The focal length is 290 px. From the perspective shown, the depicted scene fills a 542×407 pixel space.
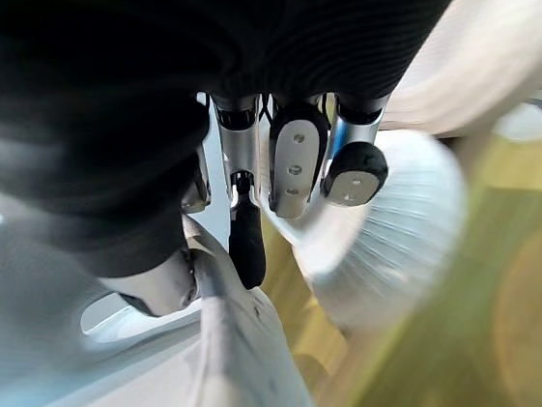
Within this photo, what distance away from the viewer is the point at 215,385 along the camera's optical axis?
0.222 ft

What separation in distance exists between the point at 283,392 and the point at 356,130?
0.084m

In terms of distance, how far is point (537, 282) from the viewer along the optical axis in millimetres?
205

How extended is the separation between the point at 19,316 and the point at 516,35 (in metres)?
0.252

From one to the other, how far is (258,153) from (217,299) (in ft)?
0.205

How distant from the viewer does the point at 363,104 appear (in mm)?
85

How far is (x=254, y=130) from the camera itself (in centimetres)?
10.8

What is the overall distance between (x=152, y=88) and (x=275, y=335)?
0.289 feet

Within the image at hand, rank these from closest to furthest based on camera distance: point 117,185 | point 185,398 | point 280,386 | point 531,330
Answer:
point 117,185, point 280,386, point 185,398, point 531,330

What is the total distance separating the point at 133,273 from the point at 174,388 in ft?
0.246

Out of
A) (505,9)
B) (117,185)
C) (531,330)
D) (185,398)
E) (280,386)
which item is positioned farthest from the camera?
(531,330)

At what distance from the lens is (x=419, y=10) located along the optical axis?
0.167 feet

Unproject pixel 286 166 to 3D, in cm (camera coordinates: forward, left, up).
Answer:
(10.5, -0.6, 1.3)

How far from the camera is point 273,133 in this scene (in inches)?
3.57

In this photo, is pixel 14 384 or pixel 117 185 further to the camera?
pixel 14 384

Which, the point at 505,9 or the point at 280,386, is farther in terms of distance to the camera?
the point at 505,9

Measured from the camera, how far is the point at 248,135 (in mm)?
108

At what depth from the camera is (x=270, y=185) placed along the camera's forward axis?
123 millimetres

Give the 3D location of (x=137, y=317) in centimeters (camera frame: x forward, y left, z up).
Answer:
(14.3, 6.6, -5.6)

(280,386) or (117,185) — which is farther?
(280,386)

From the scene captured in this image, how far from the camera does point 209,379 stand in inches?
2.69

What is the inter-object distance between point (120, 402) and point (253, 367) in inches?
3.63

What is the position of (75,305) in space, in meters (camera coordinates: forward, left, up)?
(0.137, 0.093, -0.049)
